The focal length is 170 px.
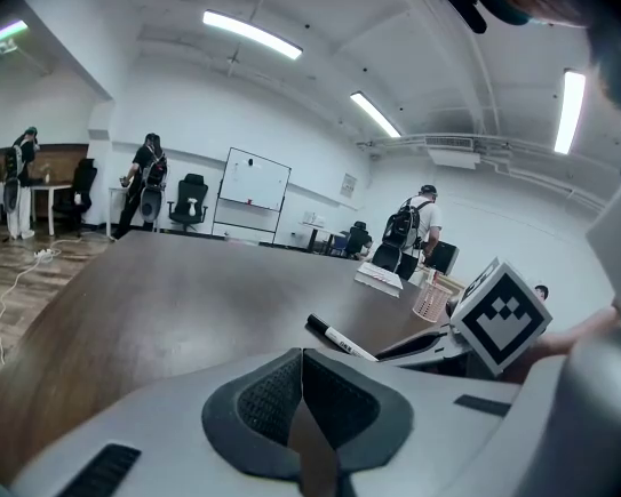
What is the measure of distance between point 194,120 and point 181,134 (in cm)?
32.7

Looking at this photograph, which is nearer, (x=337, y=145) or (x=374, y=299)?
(x=374, y=299)

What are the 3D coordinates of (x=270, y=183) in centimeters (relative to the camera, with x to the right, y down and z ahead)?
(-75.0, -125.3, 317.0)

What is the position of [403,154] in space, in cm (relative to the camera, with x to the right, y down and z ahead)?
(235.8, -241.8, 391.9)

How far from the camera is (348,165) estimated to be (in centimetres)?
417.7

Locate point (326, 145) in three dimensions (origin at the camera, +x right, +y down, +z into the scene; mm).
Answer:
(380, -2368, 3707)

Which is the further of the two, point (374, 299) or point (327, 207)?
point (327, 207)

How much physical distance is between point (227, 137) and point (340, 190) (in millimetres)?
2804

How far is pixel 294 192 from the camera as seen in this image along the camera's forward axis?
12.171ft

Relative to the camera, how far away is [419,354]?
14.9 centimetres

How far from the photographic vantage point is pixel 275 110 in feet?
9.463

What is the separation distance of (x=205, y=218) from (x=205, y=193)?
47.0 cm

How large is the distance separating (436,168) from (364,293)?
429.8 centimetres

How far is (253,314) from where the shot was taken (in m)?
0.248

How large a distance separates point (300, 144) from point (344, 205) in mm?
1903

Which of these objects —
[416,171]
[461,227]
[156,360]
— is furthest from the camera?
[416,171]

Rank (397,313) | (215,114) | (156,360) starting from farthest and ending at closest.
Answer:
(215,114) → (397,313) → (156,360)

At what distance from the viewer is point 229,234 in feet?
9.717

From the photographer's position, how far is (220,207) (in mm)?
2907

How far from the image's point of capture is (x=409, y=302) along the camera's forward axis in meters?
0.547

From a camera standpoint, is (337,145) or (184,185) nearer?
(184,185)

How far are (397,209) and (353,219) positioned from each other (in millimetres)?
1267

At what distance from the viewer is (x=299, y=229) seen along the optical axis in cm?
409.0
